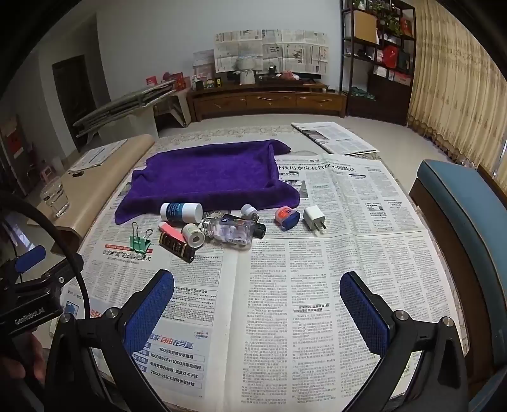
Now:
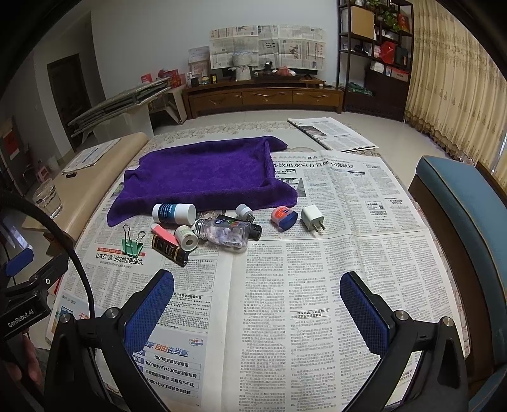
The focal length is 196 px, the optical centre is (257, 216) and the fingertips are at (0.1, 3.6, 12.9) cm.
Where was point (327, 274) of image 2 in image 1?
[328, 271]
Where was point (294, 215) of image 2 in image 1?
[296, 215]
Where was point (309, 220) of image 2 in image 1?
[311, 219]
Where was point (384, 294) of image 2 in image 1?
[382, 291]
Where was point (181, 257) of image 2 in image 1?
[188, 253]
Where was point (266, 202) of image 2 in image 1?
[269, 203]
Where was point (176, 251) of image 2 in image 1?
[183, 248]
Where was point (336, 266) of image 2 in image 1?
[336, 263]
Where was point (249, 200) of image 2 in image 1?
[254, 200]
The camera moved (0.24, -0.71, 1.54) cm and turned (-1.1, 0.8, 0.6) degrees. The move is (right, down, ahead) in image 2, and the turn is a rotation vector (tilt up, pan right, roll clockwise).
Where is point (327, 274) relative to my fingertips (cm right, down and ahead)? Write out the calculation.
Same point in image 1: (328, 271)
Lens distortion: small
Without the rotation = (328, 271) rotated by (1.1, -0.8, -0.6) degrees = (325, 266)
Parallax in y = 266 - 274 = -8 px, too small to triangulate
Depth by eye ≈ 25.2 cm
Right of the camera ≈ 9.8 cm
Down from the camera ≈ 8.1 cm
Offset = (right, down, depth) - fingertips = (9.8, 8.1, 25.2) - (0.1, 3.6, 12.9) = (9.7, 4.5, 12.3) cm
Between the fingers? no
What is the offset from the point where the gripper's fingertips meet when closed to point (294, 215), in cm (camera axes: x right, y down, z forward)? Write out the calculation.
Same point in image 1: (296, 215)
Lens distortion: small
Without the rotation = (296, 215) rotated by (1.1, -0.8, -0.6) degrees = (293, 211)
Parallax in y = 211 - 215 = -4 px, too small to triangulate
Depth by eye ≈ 30.8 cm
Right of the camera = (x - centre x) * depth / focal length = (294 - 257) * 30.8 / 196 = 5.8 cm
Down from the camera = (y - centre y) * depth / focal length = (215 - 216) * 30.8 / 196 = -0.2 cm
Offset = (right, down, depth) - fingertips = (5.8, -0.2, 30.8) - (0.1, 3.6, 12.9) = (5.7, -3.8, 17.9) cm
Between the fingers? no
